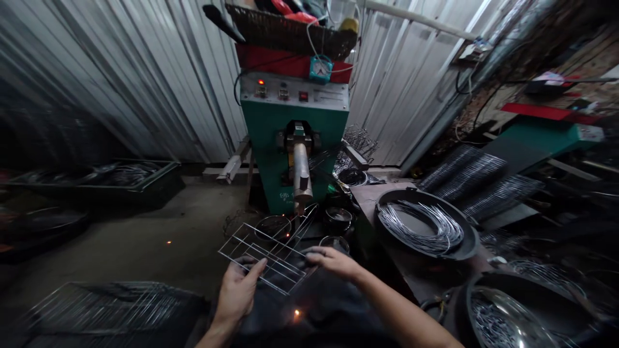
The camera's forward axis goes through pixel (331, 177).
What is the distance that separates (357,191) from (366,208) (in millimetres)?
143

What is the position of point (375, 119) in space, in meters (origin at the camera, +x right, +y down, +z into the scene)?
(0.361, -0.623, 1.244)

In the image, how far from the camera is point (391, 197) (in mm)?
779

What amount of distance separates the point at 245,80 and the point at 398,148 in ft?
4.928

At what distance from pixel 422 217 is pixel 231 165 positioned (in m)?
0.819

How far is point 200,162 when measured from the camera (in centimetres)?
135.7

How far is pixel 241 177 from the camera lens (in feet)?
4.909

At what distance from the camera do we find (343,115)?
1.830 feet

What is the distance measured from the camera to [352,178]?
1.238 meters

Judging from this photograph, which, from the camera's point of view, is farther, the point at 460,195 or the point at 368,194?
the point at 460,195

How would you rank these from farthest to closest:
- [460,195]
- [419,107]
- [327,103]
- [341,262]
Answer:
1. [460,195]
2. [419,107]
3. [327,103]
4. [341,262]

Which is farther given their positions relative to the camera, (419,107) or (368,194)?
(419,107)

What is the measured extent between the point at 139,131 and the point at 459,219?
76.97 inches

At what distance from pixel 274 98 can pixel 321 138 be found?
224mm

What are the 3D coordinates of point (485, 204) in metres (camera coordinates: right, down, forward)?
(1.298, 0.311, 1.286)

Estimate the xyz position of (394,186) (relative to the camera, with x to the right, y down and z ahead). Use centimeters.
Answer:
(39.6, 8.1, 96.0)

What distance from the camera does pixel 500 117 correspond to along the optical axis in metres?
1.769

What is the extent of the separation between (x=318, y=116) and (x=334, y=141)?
140mm

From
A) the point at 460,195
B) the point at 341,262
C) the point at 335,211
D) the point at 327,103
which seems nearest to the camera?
the point at 341,262

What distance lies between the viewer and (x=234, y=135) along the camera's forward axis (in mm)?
1164

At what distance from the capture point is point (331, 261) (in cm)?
29.2

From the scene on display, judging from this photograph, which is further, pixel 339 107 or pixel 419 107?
pixel 419 107

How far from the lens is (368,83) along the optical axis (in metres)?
1.004
